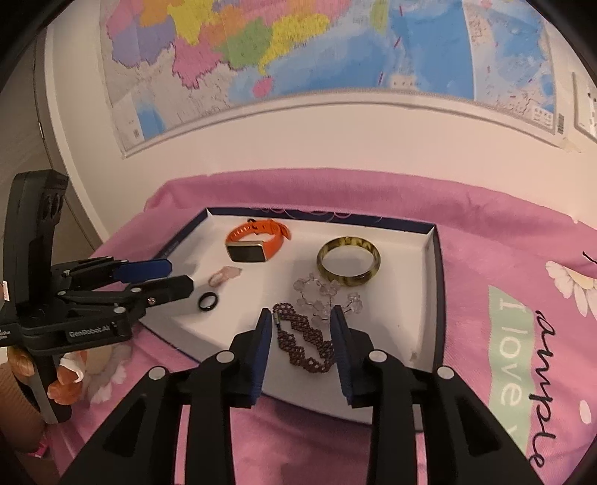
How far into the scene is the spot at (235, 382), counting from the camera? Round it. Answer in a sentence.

In this image, the depth of the spot at (235, 382) is roughly 0.07 m.

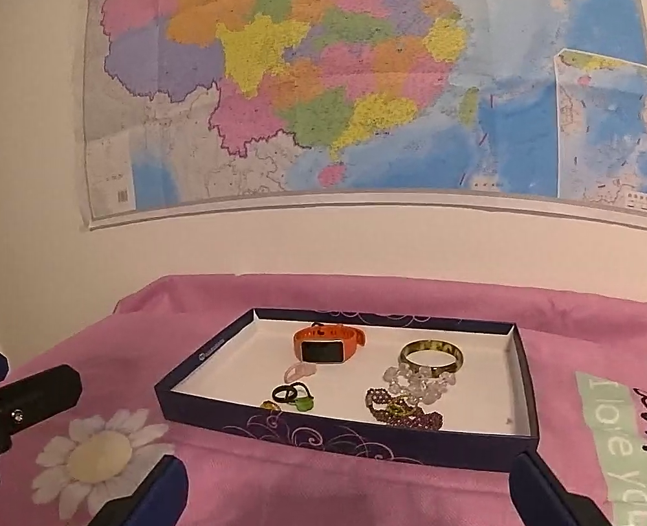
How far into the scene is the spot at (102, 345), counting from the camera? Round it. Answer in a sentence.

In this image, the depth of the spot at (102, 345) is roughly 0.47 m.

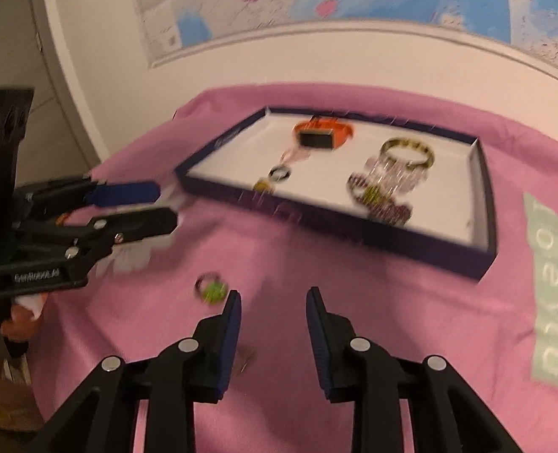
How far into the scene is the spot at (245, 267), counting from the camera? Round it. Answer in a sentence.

In this image, the depth of the spot at (245, 267) is roughly 0.19 m.

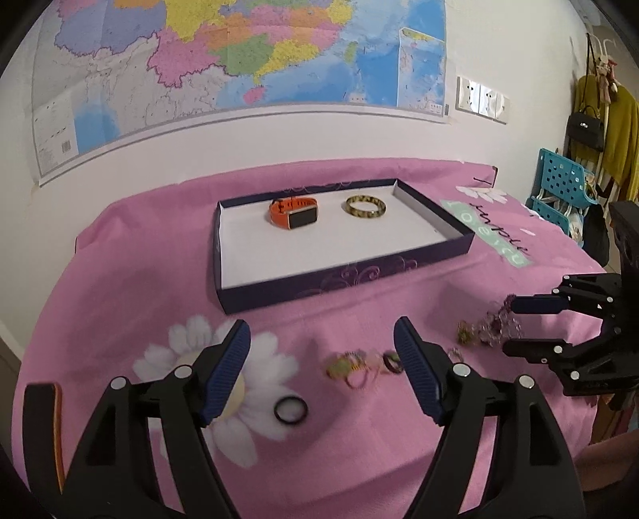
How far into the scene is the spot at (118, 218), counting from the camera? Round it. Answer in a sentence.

In this image, the depth of the spot at (118, 218) is roughly 0.33 m.

